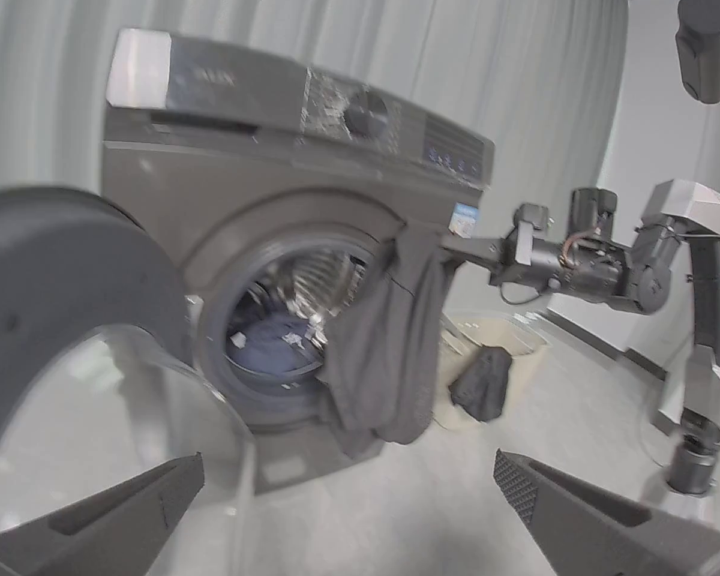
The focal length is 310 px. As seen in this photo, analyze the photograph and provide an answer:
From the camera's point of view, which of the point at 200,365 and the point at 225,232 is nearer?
the point at 225,232

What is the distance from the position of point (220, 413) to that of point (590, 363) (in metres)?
2.40

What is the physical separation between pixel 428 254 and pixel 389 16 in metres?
1.01

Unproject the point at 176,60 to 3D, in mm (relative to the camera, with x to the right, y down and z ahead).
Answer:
(-184, -236, 246)

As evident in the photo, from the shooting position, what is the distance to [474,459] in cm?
90.4

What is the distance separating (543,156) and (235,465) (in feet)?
6.45

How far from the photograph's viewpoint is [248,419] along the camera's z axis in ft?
1.65

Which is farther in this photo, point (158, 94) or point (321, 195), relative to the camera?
point (321, 195)

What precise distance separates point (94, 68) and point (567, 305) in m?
3.02

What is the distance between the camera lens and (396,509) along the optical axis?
27.07 inches

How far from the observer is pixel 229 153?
31.9 centimetres

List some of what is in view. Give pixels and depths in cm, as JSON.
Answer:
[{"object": "dark cloth", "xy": [482, 385], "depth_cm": 85.0}]

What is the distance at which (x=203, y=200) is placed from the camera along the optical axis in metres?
0.33

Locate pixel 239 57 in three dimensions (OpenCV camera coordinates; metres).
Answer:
(-0.128, -0.255, 0.280)

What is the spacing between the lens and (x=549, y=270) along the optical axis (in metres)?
0.31

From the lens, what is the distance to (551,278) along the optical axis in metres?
0.31

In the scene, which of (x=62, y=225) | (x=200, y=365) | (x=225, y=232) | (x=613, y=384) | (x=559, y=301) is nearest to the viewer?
(x=62, y=225)

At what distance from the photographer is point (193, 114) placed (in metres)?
0.28
